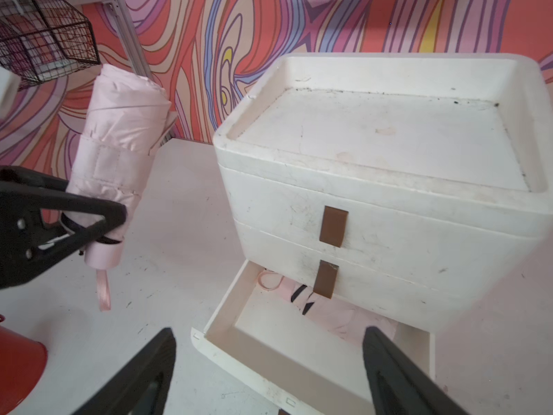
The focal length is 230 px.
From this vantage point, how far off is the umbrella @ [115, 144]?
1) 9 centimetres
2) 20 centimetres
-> 2
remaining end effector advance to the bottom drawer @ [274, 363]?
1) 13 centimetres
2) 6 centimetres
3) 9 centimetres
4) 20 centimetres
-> 1
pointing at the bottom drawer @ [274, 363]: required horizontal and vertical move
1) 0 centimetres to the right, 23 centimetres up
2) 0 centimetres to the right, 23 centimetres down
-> 2
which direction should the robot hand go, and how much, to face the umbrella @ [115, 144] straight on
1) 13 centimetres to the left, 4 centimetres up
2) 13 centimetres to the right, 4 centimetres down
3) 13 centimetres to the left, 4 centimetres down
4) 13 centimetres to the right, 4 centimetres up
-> 1
